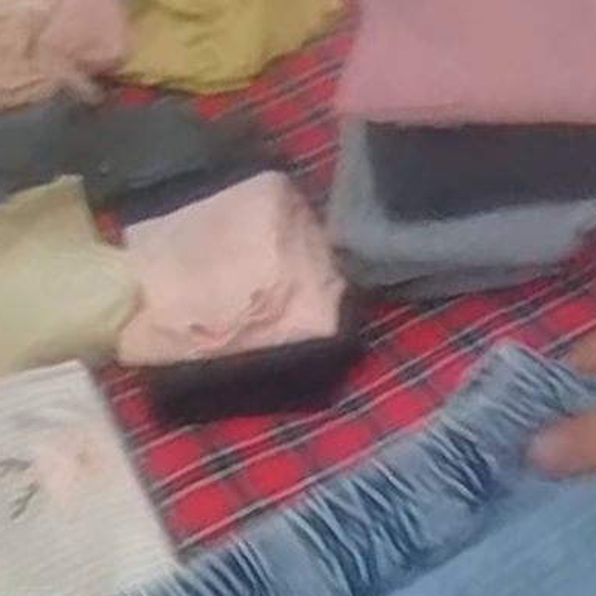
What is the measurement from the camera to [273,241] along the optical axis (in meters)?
0.711

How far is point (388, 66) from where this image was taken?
66.9cm

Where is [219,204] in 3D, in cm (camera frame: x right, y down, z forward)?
(-5.7, -6.9, 74.9)

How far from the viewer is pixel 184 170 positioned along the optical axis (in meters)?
0.860

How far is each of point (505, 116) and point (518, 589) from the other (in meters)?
0.414

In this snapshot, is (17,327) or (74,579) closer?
(74,579)

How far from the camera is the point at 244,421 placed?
0.695 meters

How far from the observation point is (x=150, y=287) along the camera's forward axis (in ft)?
2.354

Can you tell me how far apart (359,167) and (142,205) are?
0.219 metres

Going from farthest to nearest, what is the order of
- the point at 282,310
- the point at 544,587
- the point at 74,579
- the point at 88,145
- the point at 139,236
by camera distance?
the point at 88,145, the point at 139,236, the point at 282,310, the point at 74,579, the point at 544,587

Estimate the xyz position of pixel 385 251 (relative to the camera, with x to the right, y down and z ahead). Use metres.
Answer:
(0.064, -0.033, 0.719)

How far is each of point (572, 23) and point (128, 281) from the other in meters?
0.351

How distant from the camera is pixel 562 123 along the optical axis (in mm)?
652

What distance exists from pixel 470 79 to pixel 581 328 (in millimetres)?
202

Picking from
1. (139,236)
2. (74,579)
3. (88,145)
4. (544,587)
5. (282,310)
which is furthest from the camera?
(88,145)

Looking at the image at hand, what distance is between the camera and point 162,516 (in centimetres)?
63.3

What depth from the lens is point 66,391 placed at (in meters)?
0.649

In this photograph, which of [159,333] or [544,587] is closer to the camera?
[544,587]

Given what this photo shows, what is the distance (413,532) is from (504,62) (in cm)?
40.2

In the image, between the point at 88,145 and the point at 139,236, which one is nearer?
the point at 139,236

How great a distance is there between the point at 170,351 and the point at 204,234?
0.097 metres

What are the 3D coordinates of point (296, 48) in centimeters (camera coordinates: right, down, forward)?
(0.0, -24.8, 101.4)

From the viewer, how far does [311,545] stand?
1.022 feet
